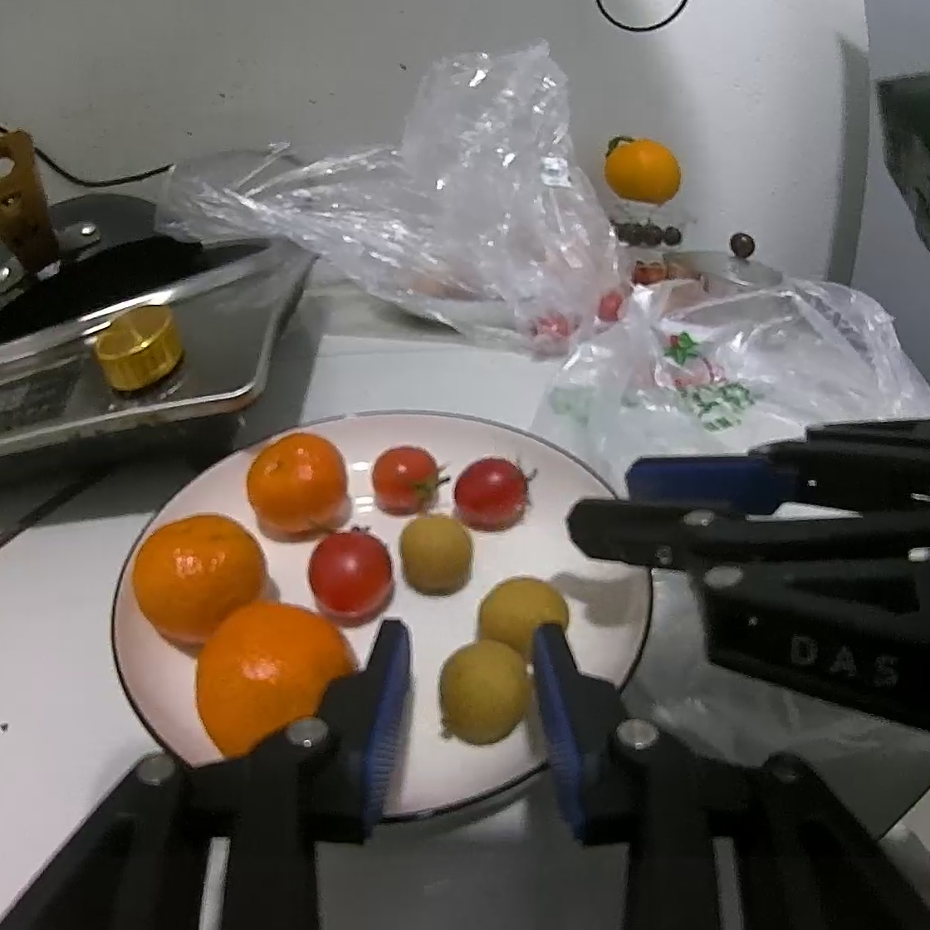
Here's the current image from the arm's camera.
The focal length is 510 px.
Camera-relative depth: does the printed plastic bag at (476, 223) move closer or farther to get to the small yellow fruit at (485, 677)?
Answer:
closer
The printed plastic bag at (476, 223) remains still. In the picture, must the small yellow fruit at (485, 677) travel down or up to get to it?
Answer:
up
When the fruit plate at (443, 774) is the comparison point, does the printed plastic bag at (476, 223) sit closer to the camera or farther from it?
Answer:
farther
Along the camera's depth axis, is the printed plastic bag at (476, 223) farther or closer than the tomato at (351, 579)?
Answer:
farther
